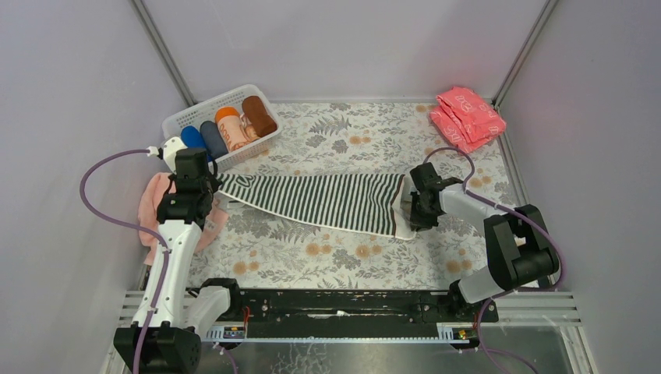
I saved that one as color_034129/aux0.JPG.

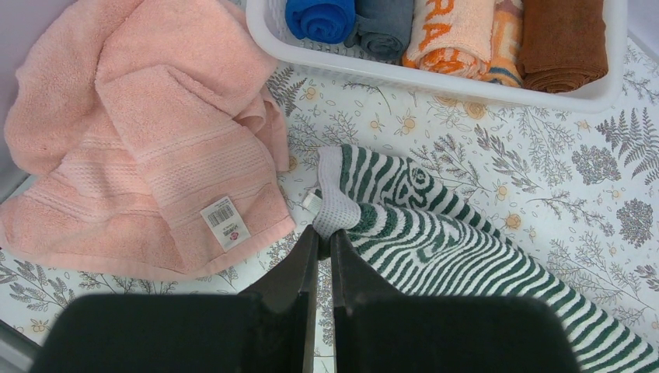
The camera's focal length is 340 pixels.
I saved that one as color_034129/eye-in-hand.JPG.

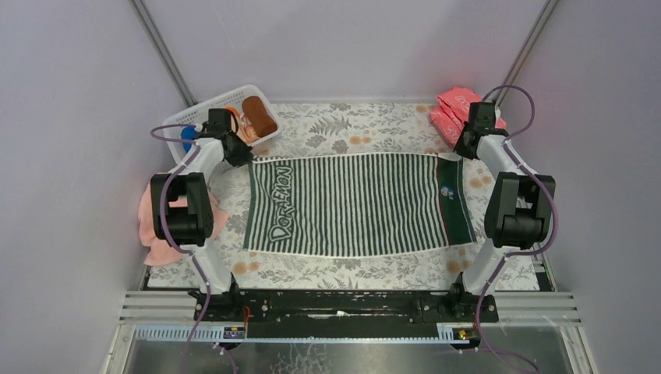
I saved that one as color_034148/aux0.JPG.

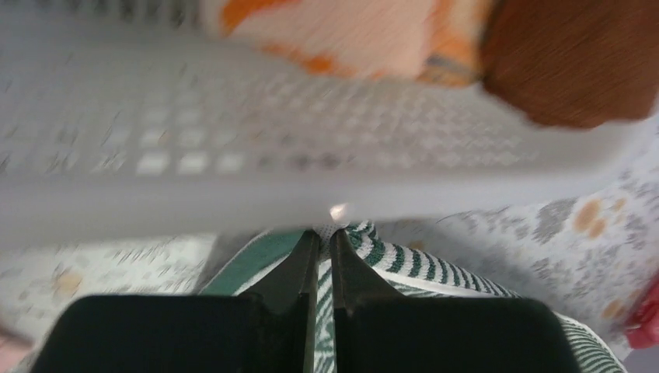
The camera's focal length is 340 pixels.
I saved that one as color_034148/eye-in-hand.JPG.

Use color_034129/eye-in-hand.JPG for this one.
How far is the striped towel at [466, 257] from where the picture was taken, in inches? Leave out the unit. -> 13.5
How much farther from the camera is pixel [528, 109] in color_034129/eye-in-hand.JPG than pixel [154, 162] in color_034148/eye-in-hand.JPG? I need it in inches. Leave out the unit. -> 9.5
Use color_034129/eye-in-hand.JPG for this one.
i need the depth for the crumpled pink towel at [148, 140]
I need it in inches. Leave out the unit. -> 11.2
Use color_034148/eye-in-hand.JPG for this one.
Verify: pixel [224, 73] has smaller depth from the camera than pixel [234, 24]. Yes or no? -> No.
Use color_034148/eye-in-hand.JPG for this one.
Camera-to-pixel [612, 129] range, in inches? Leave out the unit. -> 13.1
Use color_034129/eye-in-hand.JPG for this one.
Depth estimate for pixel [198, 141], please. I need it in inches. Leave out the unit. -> 11.8
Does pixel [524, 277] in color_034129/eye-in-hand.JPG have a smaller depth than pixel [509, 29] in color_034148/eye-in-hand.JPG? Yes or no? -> No.
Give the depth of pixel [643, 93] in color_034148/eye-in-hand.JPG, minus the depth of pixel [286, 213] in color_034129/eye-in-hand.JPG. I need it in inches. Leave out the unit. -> -8.3
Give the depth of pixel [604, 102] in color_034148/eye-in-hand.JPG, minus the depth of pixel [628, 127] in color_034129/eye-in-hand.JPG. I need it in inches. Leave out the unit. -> -12.3
